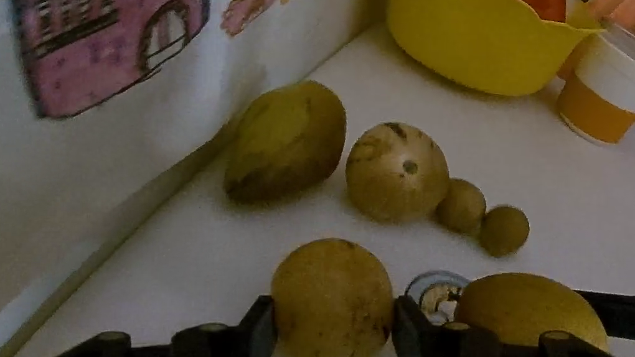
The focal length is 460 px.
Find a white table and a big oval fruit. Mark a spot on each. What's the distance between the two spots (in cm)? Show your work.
White table: at (611, 213), depth ~ 30.3 cm
Big oval fruit: at (287, 144), depth ~ 19.7 cm
Difference in the image plane ~ 23.1 cm
Depth difference = 30.3 - 19.7 = 10.6 cm
Distance = sqrt(difference in the image plane**2 + depth difference**2) = sqrt(23.1**2 + 10.6**2) = 25.4 cm
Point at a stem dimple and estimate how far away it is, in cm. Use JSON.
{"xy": [410, 166], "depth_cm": 21.5}
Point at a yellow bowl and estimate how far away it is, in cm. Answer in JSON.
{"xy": [474, 45], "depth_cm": 32.8}
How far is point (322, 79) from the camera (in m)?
0.33
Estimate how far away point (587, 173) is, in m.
0.34
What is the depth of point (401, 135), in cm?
21.9
